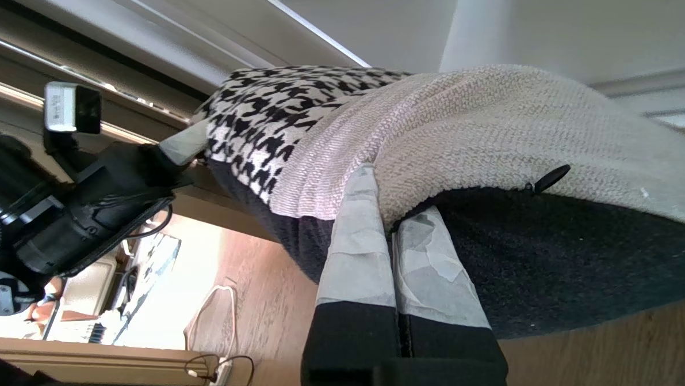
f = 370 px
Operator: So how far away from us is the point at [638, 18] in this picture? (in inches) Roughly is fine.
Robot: 22
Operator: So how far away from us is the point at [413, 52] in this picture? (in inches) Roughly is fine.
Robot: 30
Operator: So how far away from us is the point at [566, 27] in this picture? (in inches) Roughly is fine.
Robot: 26
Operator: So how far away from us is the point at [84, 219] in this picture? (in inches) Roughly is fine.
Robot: 14
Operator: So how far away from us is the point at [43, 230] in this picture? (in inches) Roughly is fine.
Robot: 14
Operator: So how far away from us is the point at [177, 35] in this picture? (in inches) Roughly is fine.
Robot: 26
